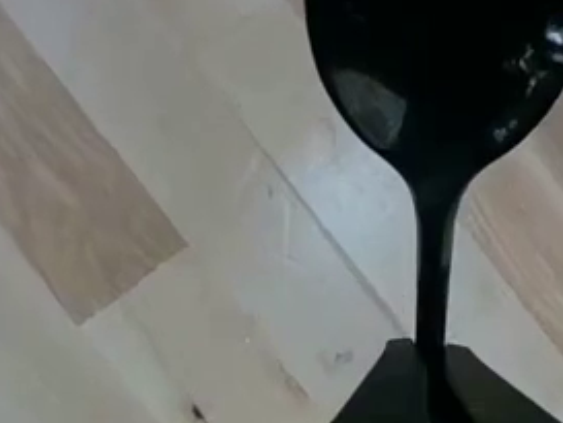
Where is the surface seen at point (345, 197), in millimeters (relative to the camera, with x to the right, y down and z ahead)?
(25, -5, 255)

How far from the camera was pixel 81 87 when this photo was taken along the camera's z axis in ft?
0.834

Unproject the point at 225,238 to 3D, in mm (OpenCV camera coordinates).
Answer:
(-19, 10, 249)

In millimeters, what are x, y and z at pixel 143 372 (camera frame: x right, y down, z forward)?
(-47, 56, 237)

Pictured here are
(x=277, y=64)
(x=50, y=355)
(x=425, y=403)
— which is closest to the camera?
(x=425, y=403)

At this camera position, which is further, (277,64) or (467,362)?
(277,64)

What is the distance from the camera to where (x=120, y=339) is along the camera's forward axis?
0.783ft

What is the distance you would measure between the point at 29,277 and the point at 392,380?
0.605ft

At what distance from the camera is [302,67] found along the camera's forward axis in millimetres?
264

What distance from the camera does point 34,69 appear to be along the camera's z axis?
254 millimetres

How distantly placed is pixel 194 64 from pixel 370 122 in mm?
176

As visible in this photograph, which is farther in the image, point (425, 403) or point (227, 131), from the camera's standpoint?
point (227, 131)

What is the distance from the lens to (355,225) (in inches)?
9.98

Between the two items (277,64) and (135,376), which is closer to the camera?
(135,376)

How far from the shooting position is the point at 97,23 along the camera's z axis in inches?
10.21

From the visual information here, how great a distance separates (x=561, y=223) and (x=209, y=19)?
0.160 metres

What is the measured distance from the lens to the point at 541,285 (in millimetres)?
256

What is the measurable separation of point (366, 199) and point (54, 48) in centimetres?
12.4

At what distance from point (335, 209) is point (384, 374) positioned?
0.553 ft

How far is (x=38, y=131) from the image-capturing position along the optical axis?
250 millimetres

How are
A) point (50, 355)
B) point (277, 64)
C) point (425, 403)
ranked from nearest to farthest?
point (425, 403) < point (50, 355) < point (277, 64)

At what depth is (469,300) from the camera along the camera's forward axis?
0.252m
